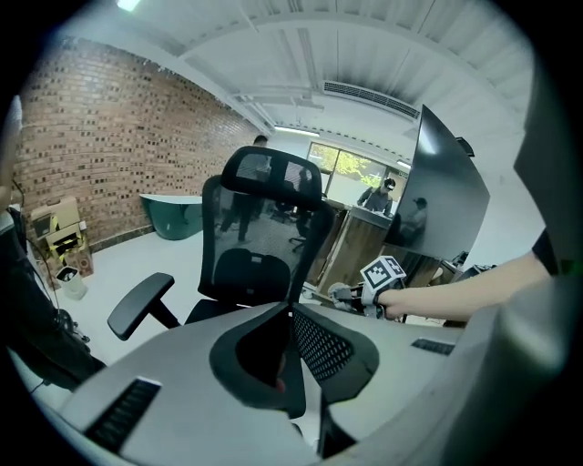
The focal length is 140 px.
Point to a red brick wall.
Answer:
[99, 154]

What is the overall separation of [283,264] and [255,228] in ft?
0.59

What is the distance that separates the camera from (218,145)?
2.24 m

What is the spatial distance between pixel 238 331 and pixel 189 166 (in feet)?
8.89

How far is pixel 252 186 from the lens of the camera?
456 millimetres

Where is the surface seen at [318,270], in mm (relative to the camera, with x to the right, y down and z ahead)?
(251, 389, 1282)

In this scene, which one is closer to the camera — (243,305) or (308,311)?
(308,311)

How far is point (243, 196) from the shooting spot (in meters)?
0.47

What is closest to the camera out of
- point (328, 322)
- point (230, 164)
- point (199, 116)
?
point (328, 322)

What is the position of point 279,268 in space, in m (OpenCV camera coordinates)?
(-0.053, 0.155, 0.540)

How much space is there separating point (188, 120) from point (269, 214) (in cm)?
240.4

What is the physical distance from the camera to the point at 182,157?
1.67 m

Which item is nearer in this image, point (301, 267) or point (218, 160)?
point (301, 267)

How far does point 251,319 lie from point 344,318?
0.06 meters

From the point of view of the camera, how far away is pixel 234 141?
8.574ft

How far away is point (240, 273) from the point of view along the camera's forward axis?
52.0cm

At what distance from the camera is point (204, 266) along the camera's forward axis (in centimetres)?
49.4

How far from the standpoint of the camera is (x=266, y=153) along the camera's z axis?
0.44m
